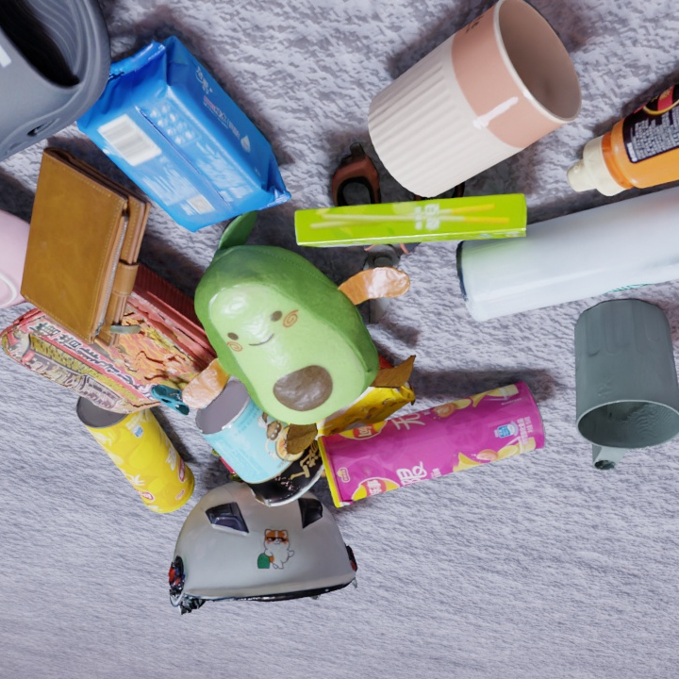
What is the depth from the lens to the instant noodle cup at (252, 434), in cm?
92.4
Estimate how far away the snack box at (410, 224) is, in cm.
61.8
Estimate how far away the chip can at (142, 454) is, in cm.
101.7
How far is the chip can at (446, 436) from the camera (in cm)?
84.5
